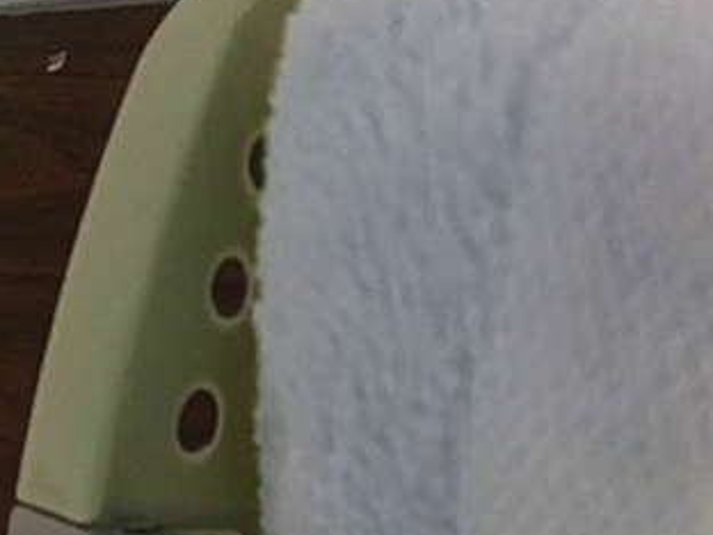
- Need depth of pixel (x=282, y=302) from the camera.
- 65mm
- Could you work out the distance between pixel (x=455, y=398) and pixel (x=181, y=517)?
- 37mm
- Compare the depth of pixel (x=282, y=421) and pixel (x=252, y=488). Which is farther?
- pixel (x=252, y=488)
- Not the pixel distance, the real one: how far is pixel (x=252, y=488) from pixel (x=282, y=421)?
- 30mm
